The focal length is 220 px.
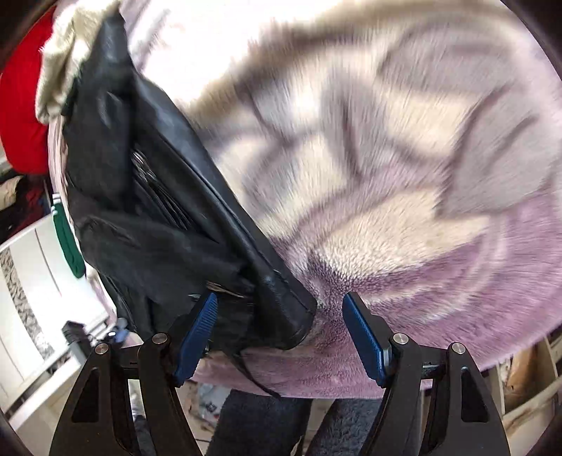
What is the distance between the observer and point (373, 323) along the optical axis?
8.5cm

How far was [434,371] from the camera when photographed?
0.06 metres

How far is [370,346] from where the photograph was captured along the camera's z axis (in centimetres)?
7.7

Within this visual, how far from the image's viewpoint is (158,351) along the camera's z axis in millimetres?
67

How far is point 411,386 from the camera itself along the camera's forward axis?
0.158ft

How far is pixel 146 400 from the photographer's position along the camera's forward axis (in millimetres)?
44

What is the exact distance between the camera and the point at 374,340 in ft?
0.25

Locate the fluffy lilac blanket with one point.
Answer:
[439,274]
